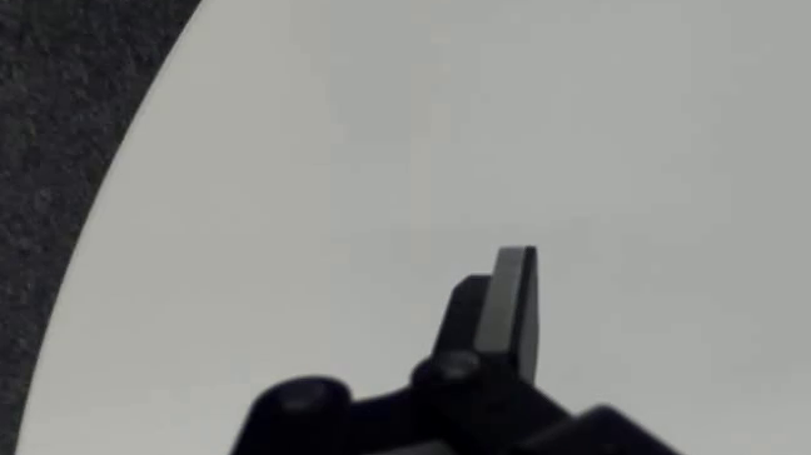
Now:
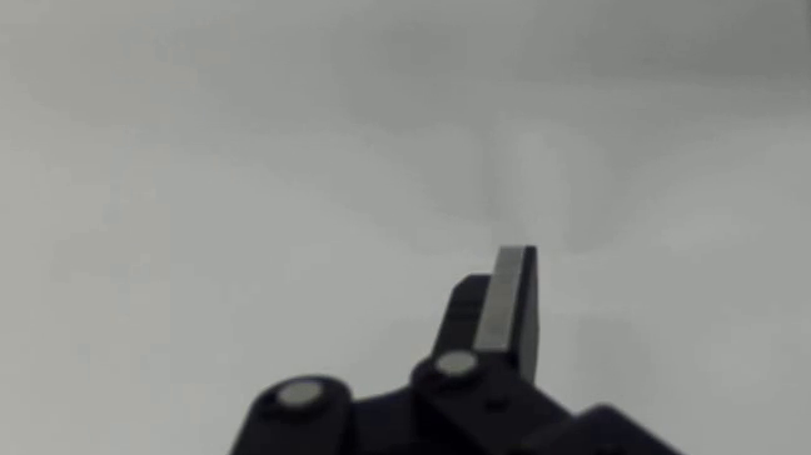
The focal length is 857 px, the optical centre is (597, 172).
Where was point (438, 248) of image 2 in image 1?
[673, 321]
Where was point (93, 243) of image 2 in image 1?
hidden
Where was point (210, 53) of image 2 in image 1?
[549, 222]
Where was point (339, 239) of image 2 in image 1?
[619, 318]
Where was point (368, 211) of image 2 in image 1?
[635, 303]
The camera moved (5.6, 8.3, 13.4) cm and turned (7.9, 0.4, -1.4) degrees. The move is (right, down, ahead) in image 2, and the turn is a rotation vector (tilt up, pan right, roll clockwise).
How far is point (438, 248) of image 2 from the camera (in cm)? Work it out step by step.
In image 1: (673, 321)
Lens distortion: small
Corrected for the turn = (673, 321) rotated by (-7.9, -0.4, 1.4) degrees = (664, 448)
Parallax in x = 664 − 438 = 226 px
Pixels from centre = 664 − 597 = 67 px
Depth = (focal length × move right − pixels from centre × move ahead) ÷ parallax = (857 × 5.6 − 67 × 13.4) ÷ 226 = (4799.2 − 897.8) ÷ 226 = 3901.4 ÷ 226 = 17.3 cm
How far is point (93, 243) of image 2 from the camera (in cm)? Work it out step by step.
In image 1: hidden, so can't triangulate
Depth by eye ≈ 17.3 cm
